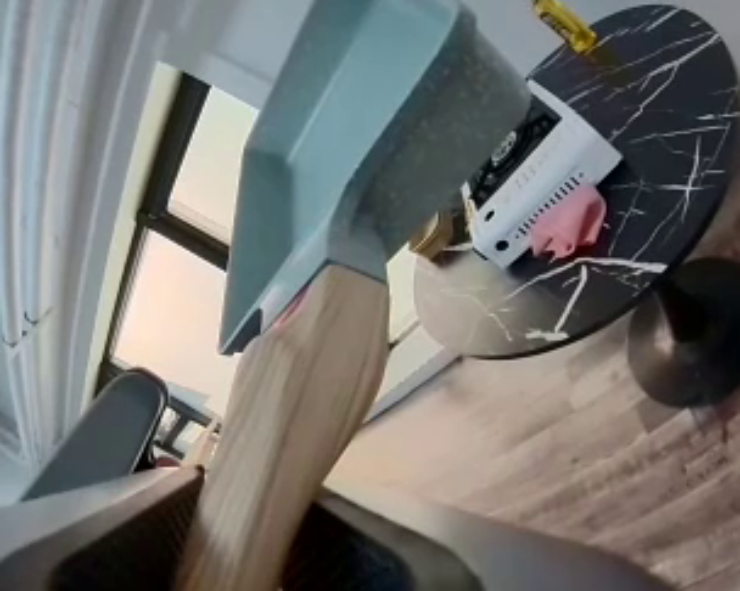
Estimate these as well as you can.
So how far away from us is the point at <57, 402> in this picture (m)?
2.499
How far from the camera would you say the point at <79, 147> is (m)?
1.238
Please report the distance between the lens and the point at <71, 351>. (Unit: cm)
214.0
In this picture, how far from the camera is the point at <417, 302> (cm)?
93.8
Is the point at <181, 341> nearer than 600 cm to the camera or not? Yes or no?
Yes
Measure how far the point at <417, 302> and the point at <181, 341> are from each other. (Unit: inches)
85.7
